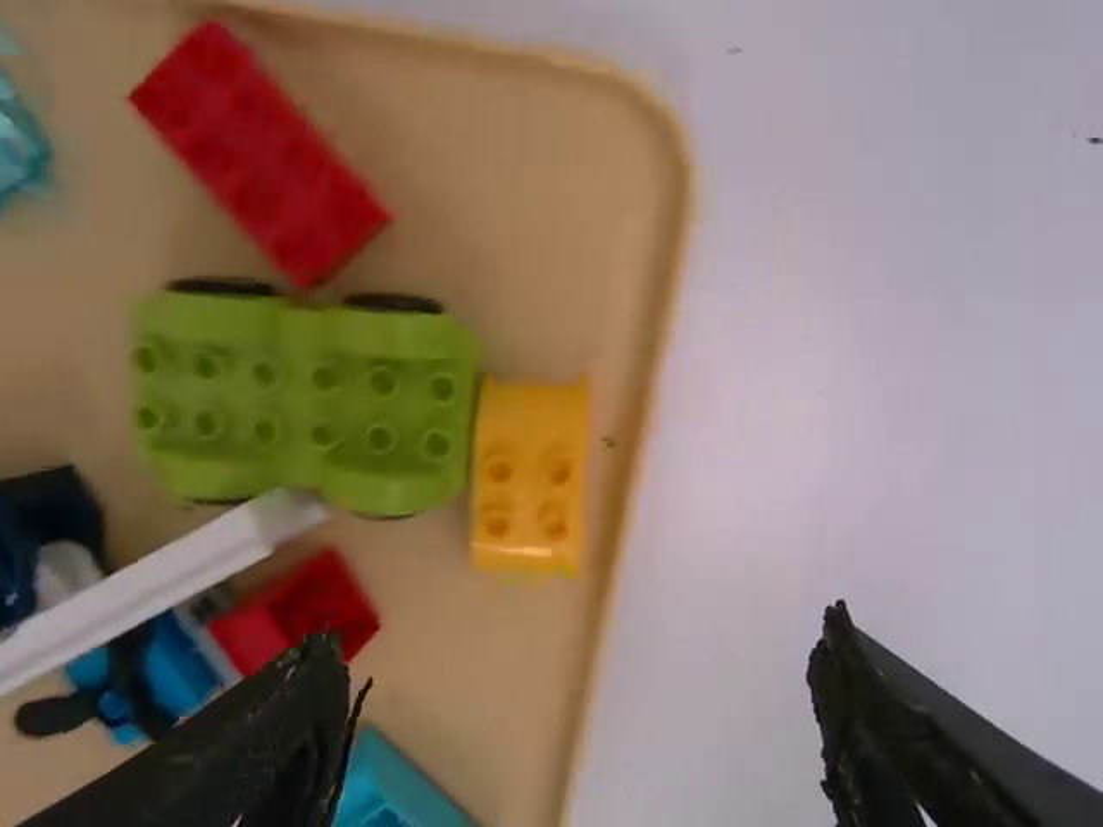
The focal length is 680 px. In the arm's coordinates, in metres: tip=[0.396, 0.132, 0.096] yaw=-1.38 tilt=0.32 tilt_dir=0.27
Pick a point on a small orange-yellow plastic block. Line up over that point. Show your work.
Small orange-yellow plastic block: at (529, 426)
Spot straight below the gripper: (577, 491)
Gap right in the image ≈ -0.013 m
Gap up in the image ≈ 0.019 m
Image right, in the arm's axes = (cos(yaw), sin(yaw)) = (cos(-1.38), sin(-1.38)) = (0.190, -0.982)
Image up, in the arm's axes = (-sin(yaw), cos(yaw)) = (0.982, 0.190)
Move = gap right · image right + gap up · image up = -0.013 · (0.190, -0.982) + 0.019 · (0.982, 0.190) = (0.016, 0.016) m
Goal = tip + move = (0.396, 0.132) + (0.016, 0.016) = (0.412, 0.148) m
Distance to move = √(0.016² + 0.016²) = 0.023 m
Lined up before the move (within 0.02 m)? 0.023 ≥ 0.02, so no
